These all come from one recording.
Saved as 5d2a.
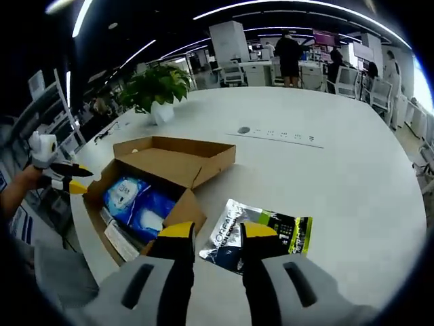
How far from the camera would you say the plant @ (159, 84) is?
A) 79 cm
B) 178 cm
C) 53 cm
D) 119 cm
C

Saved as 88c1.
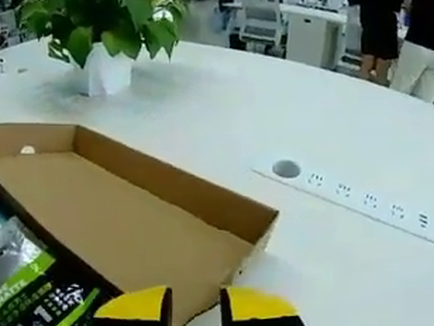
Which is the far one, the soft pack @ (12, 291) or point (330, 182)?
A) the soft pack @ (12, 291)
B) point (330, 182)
B

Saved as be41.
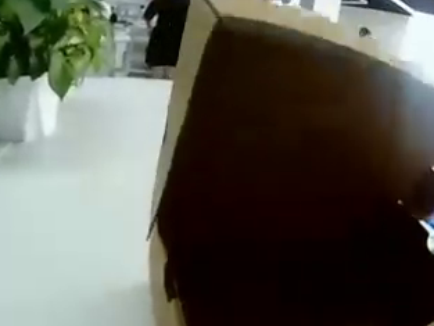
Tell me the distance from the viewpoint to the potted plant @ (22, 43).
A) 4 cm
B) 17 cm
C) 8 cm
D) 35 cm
D

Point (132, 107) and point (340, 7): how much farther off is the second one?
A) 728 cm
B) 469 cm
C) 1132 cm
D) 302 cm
B

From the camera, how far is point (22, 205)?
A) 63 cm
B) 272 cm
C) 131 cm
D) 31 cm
D

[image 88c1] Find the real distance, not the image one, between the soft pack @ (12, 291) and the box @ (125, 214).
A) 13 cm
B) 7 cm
A

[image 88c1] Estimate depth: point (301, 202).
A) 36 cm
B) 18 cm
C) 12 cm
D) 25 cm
A

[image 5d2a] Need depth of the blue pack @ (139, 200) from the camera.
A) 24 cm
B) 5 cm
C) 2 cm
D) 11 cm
A

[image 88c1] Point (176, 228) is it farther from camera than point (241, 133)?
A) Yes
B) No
B

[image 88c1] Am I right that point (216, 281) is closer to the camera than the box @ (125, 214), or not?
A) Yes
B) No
A

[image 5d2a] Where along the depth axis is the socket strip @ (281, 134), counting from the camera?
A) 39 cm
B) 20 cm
A

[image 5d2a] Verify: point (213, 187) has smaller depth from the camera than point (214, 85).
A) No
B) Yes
B

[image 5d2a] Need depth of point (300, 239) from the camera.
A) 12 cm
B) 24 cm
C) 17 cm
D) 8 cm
C

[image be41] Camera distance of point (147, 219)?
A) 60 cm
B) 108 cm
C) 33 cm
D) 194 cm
C

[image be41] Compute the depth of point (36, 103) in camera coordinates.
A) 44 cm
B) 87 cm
A

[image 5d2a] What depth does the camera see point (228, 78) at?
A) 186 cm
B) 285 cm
B

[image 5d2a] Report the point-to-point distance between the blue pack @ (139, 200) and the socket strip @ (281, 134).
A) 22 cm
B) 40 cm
B

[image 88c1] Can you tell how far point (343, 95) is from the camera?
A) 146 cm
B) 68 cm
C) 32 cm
B

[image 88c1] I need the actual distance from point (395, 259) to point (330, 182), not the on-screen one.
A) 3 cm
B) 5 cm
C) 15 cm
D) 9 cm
C

